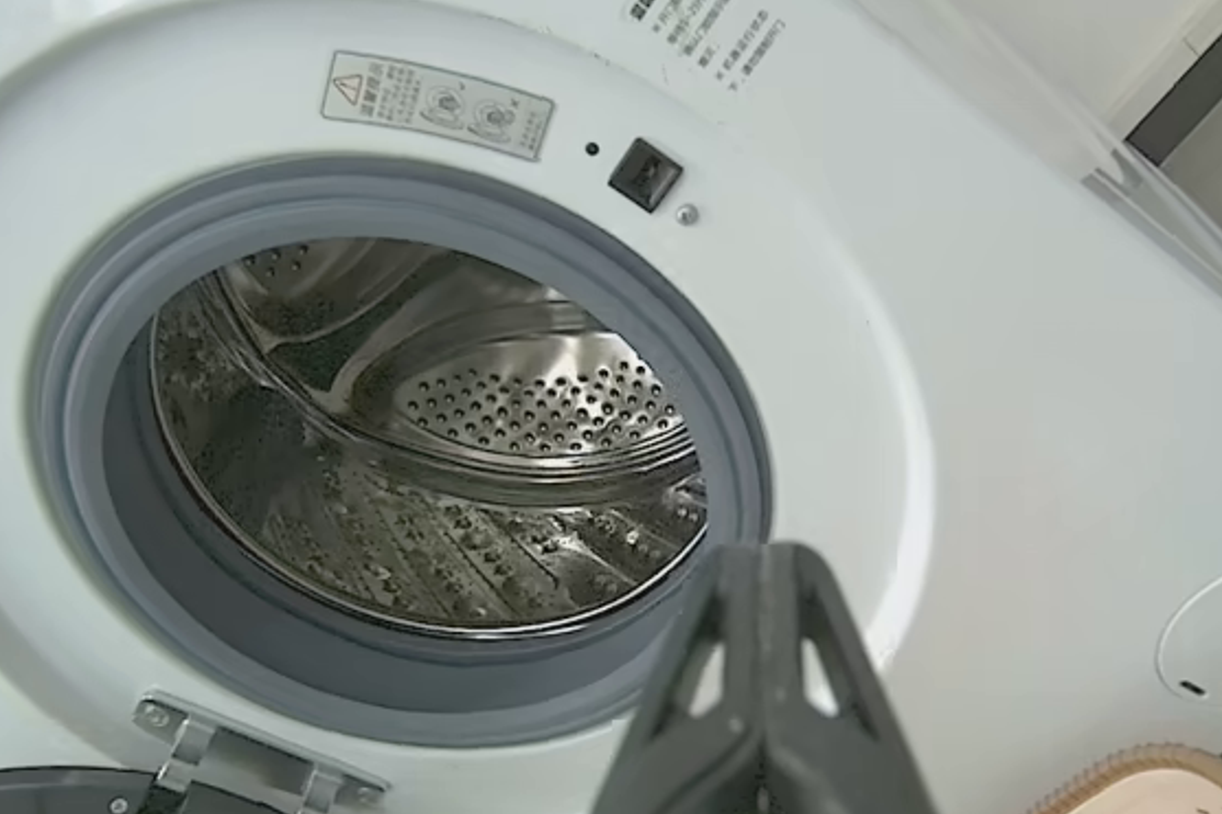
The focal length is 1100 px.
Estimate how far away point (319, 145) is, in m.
0.415
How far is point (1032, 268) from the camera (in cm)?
43.4
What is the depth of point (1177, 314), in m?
0.450
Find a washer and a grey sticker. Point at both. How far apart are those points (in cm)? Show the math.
Washer: pixel (270, 233), depth ~ 43.2 cm
Grey sticker: pixel (387, 91), depth ~ 40.3 cm
Difference across the image ~ 7.1 cm
Depth difference = 43.2 - 40.3 = 2.9 cm
Straight-line distance = sqrt(difference across the image**2 + depth difference**2) = sqrt(7.1**2 + 2.9**2) = 7.7 cm
